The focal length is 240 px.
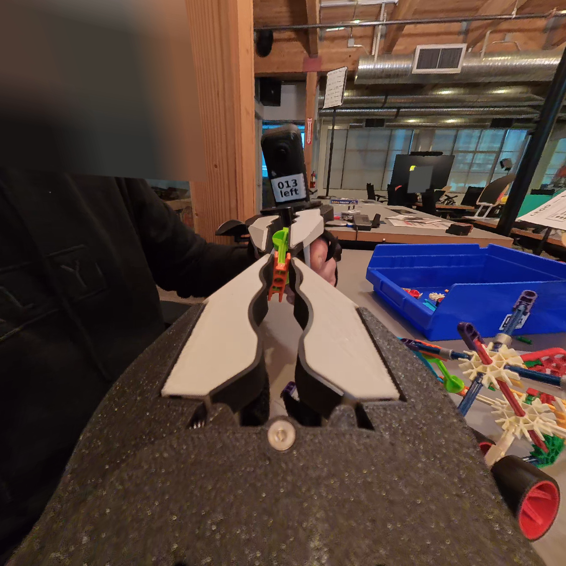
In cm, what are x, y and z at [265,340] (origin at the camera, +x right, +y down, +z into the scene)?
(-2.7, 8.7, 36.2)

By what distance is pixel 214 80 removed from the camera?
25.07 inches

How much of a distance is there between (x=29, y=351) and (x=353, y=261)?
2.272 feet

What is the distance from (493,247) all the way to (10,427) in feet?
2.570

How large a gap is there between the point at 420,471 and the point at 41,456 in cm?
28.8

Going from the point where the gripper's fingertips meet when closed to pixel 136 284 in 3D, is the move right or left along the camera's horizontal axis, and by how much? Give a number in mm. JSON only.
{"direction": "left", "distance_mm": 189}

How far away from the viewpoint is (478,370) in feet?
0.587

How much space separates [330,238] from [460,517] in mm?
217

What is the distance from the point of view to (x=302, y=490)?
0.143 feet

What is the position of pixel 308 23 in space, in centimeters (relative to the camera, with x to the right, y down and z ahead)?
(37.1, -373.4, 341.2)

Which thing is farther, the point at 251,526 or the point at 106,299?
the point at 106,299

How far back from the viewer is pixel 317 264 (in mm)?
219

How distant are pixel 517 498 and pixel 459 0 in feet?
18.523

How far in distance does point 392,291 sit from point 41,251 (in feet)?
1.529

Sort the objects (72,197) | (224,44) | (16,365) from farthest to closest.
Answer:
(224,44) > (72,197) > (16,365)

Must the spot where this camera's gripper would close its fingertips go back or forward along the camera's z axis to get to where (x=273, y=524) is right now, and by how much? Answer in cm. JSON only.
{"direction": "back", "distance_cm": 11.3}

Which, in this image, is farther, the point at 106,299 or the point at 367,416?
the point at 106,299

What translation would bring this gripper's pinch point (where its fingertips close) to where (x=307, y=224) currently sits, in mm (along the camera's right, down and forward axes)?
(19, -32, 40)

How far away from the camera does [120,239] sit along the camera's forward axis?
0.950 feet

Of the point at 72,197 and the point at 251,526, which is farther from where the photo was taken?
the point at 72,197

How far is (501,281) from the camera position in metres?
0.513

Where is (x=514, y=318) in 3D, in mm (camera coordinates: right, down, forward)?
(187, 29, 192)

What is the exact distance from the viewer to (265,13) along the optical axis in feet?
11.737

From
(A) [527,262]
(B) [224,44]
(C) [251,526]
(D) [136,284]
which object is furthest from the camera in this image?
(B) [224,44]

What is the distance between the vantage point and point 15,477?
0.180 metres

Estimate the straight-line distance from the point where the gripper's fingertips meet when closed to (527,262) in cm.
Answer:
57.4

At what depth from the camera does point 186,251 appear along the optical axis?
0.448 m
